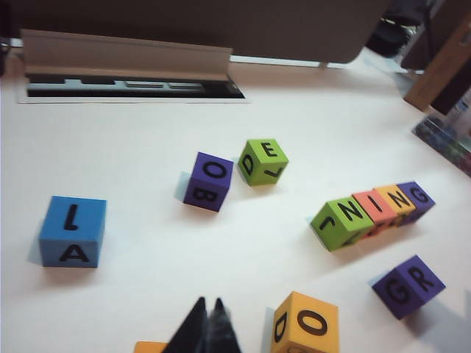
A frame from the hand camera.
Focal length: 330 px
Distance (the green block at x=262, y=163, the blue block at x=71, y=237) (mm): 259
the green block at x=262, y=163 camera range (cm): 47.3
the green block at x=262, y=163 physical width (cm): 8.0
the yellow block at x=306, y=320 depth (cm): 32.2
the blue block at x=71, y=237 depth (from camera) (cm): 30.8
